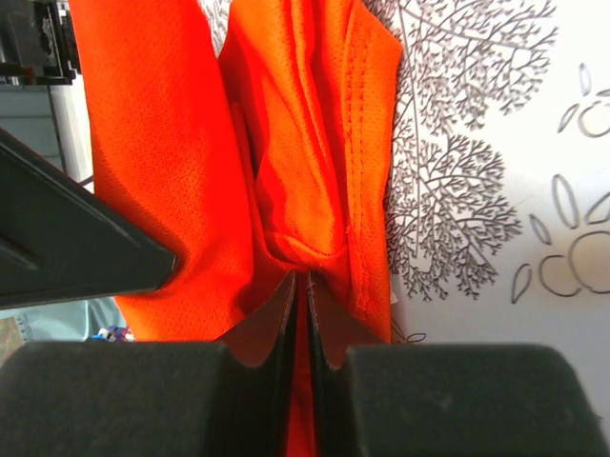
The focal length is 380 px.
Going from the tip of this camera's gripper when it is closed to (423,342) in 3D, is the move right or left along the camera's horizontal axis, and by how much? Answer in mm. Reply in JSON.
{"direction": "right", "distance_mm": 35}

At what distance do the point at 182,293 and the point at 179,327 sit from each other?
11mm

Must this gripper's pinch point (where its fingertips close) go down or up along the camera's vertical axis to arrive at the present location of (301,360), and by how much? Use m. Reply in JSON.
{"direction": "down", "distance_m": 0.023}

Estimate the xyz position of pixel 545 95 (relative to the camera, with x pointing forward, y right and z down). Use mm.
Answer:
(68, 44, -25)

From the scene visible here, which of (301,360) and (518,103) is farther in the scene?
(301,360)

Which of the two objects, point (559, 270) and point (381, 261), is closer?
point (559, 270)

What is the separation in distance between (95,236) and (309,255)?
64 millimetres

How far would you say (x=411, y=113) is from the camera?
96 mm

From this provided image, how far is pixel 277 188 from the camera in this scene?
0.128 m

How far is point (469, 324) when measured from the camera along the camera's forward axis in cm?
9.2

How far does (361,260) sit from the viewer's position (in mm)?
111

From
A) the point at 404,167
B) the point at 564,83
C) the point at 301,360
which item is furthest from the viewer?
the point at 301,360

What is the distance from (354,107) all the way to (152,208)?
6.6 cm

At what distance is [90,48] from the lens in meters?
0.103

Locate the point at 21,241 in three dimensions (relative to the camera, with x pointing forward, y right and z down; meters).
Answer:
(0.100, -0.076, 0.002)

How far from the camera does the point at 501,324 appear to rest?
3.30 inches

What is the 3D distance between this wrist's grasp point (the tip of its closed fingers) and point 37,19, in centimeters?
41.1

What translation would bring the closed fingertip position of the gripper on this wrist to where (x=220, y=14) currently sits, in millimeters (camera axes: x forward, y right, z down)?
(40, -42, -130)

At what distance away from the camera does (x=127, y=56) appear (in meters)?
0.105

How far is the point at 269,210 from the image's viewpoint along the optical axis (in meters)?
0.133

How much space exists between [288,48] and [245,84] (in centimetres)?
3.0

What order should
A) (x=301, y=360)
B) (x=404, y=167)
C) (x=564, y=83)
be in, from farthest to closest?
(x=301, y=360), (x=404, y=167), (x=564, y=83)

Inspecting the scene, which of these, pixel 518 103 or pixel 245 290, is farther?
pixel 245 290

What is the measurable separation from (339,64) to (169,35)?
0.166 ft

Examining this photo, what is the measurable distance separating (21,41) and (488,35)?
453 mm

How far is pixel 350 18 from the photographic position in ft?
0.312

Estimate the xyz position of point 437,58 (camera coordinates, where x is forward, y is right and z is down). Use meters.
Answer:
(0.086, 0.031, -0.040)
